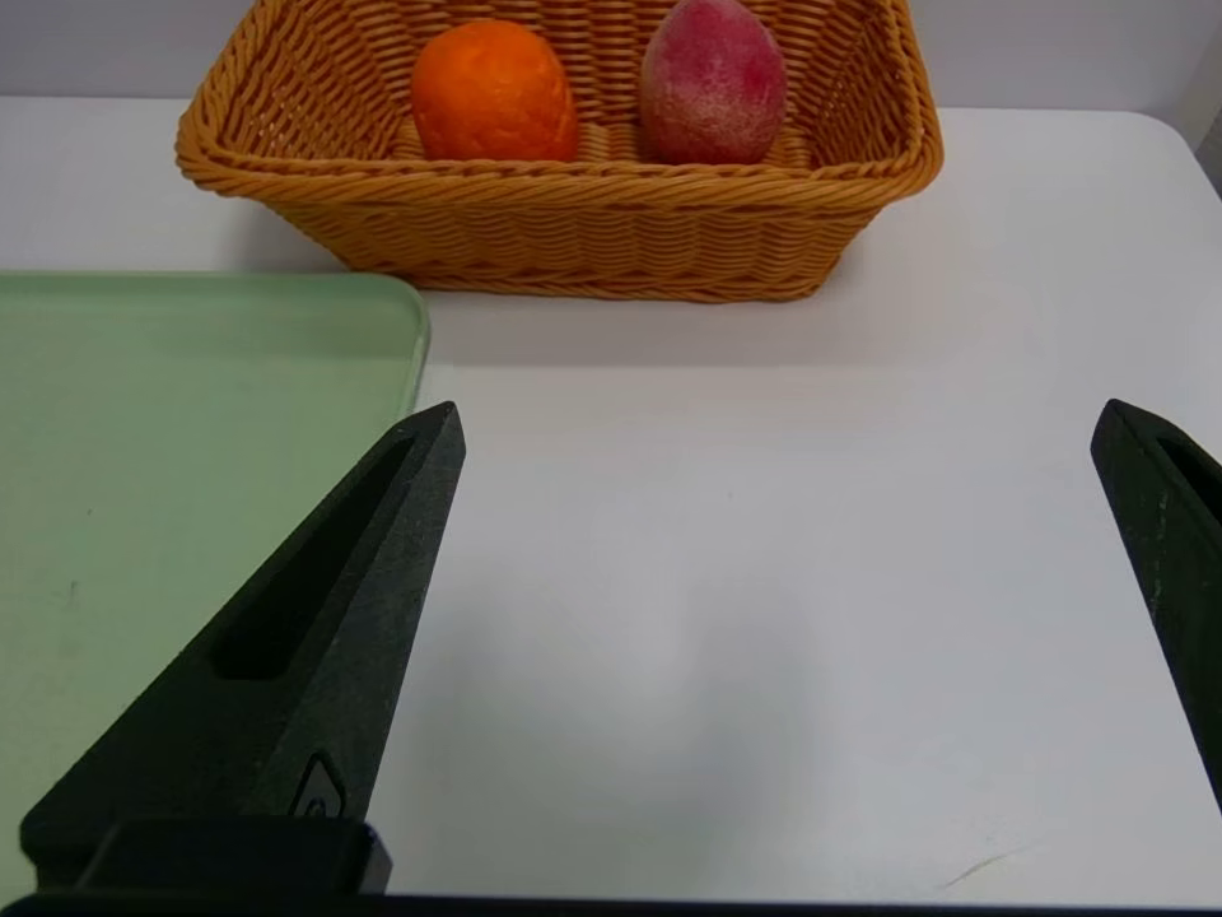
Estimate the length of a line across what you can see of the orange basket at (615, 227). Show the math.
Real size: about 28.8 cm
Edges: (177, 150), (942, 150)
Size in pixels = 942 - 177 = 765 px
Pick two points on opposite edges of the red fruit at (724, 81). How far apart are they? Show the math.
Real size: about 6.8 cm
Edges: (640, 81), (786, 81)
Size in pixels = 786 - 640 = 146 px
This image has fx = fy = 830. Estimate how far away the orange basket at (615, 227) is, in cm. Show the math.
Distance from the camera = focal length * real size / size in pixels = 830 * 28.8 / 765 = 31.2 cm
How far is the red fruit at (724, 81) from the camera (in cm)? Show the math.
Distance from the camera = focal length * real size / size in pixels = 830 * 6.8 / 146 = 38.7 cm
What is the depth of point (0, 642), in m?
0.278
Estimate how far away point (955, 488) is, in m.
0.334
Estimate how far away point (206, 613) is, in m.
0.287
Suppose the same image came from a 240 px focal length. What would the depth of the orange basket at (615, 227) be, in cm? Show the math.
Distance from the camera = focal length * real size / size in pixels = 240 * 28.8 / 765 = 9.0 cm
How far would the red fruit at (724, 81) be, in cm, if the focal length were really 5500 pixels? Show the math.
Distance from the camera = focal length * real size / size in pixels = 5500 * 6.8 / 146 = 256.2 cm
